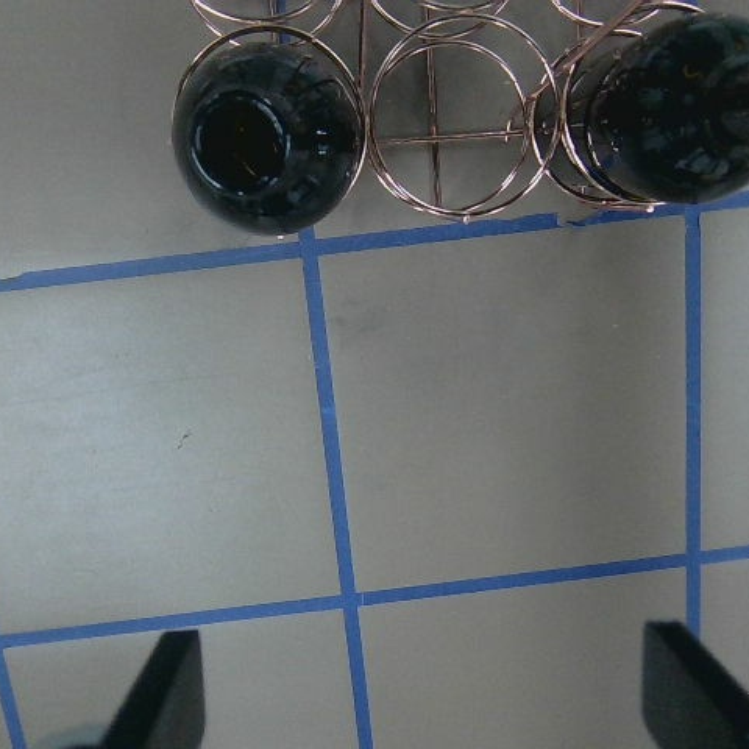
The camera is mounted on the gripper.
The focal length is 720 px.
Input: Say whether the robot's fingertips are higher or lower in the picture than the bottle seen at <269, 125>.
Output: Lower.
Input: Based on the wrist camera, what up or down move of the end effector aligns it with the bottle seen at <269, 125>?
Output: 119mm up.
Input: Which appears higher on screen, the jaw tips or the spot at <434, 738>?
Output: The jaw tips.
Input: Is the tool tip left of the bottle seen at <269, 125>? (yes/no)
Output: No.
